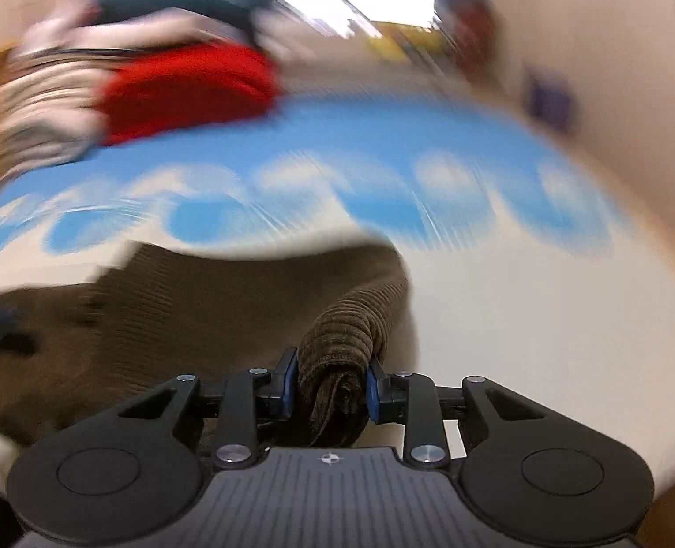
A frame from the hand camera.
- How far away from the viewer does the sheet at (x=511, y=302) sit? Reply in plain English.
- Along the camera's viewing axis, the sheet at (x=511, y=302) is 34.1 cm out.
